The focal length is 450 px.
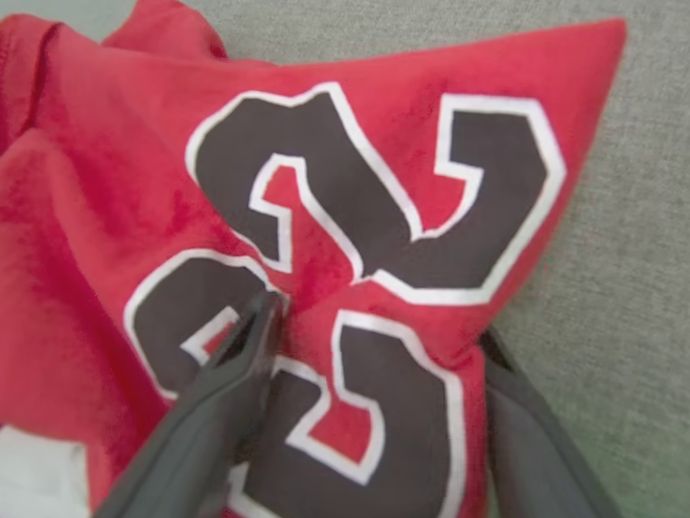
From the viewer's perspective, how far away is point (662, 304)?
3.70 inches

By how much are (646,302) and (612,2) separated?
0.302 feet

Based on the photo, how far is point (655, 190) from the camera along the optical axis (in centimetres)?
10.4

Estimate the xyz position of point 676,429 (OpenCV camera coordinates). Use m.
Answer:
(0.067, 0.034, 0.084)

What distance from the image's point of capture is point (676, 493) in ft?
0.264

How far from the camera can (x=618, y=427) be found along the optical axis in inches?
3.53

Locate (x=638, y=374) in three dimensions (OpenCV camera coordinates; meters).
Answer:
(0.063, 0.025, 0.091)

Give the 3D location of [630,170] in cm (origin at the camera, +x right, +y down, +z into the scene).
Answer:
(7.2, -2.2, 10.9)

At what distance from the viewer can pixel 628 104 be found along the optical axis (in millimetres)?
117

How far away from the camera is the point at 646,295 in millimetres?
96

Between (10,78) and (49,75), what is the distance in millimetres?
16

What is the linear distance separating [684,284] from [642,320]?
1.2 cm

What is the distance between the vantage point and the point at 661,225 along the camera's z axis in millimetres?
100

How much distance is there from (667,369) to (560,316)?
0.079ft

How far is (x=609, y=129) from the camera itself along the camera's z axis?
0.383 ft

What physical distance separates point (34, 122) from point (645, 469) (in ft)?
0.674

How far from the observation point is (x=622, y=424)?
9.0 cm
